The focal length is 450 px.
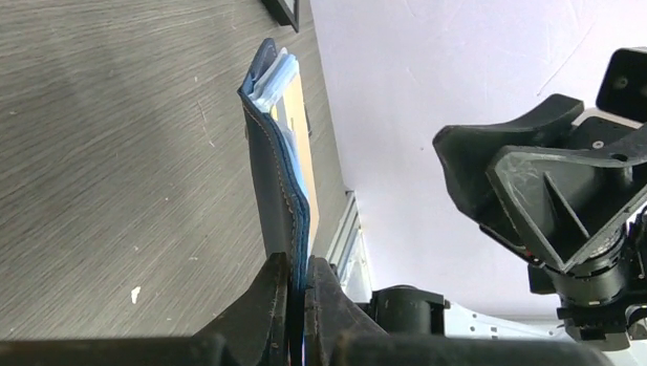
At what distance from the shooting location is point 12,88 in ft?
0.648

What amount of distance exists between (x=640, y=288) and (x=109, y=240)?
1.157 feet

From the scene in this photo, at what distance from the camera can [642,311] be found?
0.340 metres

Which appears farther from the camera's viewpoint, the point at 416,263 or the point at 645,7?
the point at 416,263

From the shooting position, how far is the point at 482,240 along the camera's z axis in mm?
799

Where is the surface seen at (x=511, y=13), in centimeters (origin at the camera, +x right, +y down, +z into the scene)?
(25.8, -23.4, 64.8)

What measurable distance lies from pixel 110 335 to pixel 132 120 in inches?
5.01

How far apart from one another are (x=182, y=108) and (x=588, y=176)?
260 millimetres

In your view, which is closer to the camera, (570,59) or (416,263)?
(570,59)

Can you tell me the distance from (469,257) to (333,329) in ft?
2.585

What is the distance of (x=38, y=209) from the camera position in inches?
8.02

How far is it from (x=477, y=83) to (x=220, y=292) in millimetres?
516

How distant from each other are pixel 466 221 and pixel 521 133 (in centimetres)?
54.6

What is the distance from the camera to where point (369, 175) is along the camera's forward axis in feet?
2.587

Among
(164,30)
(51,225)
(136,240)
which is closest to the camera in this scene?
(51,225)

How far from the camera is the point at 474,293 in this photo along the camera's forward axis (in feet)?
2.785

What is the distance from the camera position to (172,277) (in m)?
0.297

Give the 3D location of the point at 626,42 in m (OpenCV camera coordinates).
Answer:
(0.410, -0.190, 0.638)

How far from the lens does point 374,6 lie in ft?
2.212

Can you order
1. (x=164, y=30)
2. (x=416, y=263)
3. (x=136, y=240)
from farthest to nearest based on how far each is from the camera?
(x=416, y=263), (x=164, y=30), (x=136, y=240)

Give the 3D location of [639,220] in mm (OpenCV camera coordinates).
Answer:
(211, 26, 310)

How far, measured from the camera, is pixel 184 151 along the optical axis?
32.4cm

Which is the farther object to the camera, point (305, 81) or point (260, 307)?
point (305, 81)
